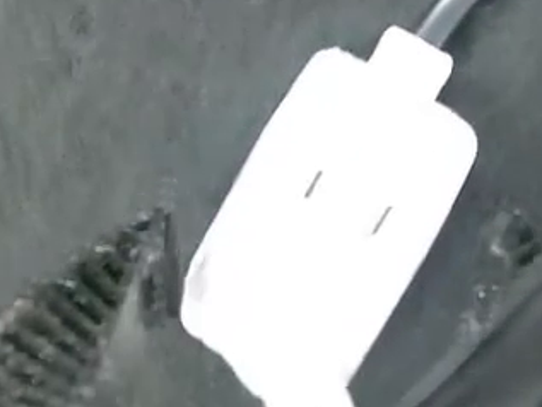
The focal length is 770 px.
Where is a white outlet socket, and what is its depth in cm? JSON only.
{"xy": [344, 218], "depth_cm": 11.9}
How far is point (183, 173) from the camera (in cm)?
13.9
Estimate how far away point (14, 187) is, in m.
0.142
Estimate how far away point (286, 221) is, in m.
0.119
